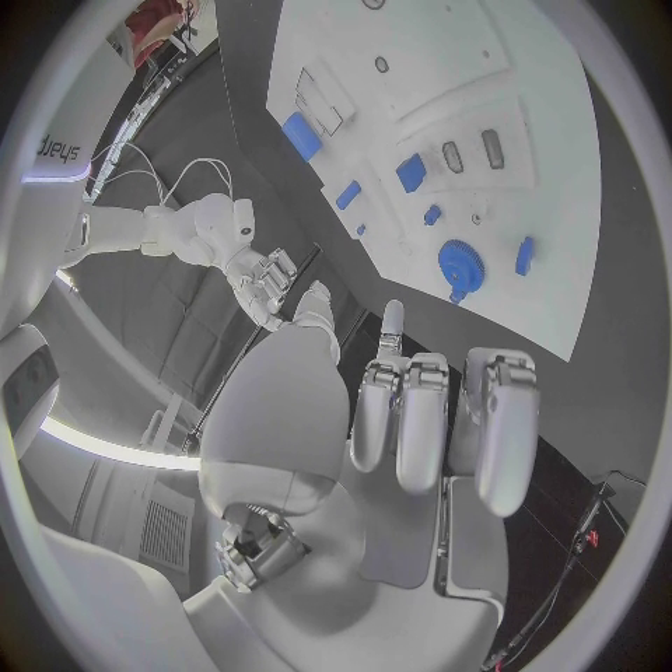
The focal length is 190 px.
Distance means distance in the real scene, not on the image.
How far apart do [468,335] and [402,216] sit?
19.9 cm

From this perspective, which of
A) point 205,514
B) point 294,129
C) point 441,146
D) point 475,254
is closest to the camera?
point 441,146

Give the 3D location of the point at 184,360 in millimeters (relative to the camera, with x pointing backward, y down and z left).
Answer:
(-1002, 128, 1029)

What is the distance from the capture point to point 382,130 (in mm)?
149

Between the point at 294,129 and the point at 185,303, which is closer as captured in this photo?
the point at 294,129

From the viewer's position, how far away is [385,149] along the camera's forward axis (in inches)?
6.53

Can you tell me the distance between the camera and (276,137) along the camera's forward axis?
319 mm

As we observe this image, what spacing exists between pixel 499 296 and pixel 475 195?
0.347 feet

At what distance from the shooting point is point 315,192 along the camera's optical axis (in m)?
0.398

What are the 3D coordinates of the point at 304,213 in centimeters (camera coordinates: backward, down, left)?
(-57.3, -32.6, 11.7)

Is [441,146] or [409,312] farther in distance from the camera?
[409,312]

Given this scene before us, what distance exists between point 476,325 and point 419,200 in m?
0.178

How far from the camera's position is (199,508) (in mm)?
1500

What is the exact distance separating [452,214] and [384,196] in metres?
0.098

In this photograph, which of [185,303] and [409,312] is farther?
[185,303]

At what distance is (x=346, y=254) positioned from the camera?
552 mm

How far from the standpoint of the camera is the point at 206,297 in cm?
94.1

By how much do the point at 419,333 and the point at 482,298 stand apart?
29.4cm

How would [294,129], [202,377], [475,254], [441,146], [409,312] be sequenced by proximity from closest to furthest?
1. [441,146]
2. [475,254]
3. [294,129]
4. [409,312]
5. [202,377]

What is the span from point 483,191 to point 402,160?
8.4 cm

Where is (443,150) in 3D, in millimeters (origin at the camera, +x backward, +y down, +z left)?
(-113, -121, -84)

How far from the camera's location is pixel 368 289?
62.0 centimetres

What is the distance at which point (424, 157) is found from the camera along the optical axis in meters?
0.132
